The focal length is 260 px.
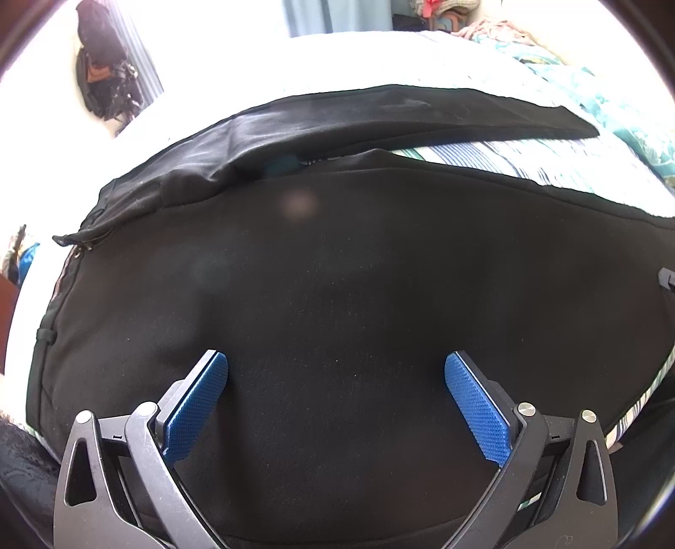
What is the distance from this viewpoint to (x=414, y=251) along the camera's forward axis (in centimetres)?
12.2

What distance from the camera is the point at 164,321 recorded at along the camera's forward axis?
0.397 feet

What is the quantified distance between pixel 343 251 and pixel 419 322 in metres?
0.050

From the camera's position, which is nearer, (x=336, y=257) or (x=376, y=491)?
(x=376, y=491)

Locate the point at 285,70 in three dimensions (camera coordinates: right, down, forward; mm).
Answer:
(-115, -493, 458)

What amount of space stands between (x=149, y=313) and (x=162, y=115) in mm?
623

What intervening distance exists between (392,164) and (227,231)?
0.366 feet

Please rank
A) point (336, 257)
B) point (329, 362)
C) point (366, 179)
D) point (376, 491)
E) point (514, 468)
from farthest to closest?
point (366, 179), point (336, 257), point (329, 362), point (376, 491), point (514, 468)

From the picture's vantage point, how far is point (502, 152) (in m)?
0.191

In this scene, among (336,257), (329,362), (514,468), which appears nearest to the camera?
(514,468)

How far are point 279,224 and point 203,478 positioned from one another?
0.442ft

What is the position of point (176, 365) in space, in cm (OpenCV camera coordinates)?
(-7.9, 4.2, 10.9)

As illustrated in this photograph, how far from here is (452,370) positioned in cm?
9.1

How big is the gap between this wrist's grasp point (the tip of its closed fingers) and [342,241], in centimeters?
5.4

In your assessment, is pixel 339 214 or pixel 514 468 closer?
pixel 514 468

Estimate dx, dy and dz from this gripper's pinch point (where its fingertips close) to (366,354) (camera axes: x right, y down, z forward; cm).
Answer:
(1.3, -0.5, -2.8)

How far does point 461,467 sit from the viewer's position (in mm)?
73

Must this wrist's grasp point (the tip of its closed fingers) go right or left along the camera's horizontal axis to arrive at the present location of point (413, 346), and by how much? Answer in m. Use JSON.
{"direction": "right", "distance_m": 0.032}

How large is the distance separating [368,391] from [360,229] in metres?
0.079

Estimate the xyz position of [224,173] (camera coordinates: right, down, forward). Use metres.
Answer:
(-0.080, -0.077, 0.166)

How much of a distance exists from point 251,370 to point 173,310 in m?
0.060

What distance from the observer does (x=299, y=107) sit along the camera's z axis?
0.933ft

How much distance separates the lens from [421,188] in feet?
0.471

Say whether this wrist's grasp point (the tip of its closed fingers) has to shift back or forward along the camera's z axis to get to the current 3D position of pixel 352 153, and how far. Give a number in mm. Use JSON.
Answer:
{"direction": "forward", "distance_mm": 57}

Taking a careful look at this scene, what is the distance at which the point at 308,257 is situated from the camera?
12.8cm

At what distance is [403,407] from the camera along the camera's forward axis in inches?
3.55

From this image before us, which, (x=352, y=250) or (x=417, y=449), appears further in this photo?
(x=352, y=250)
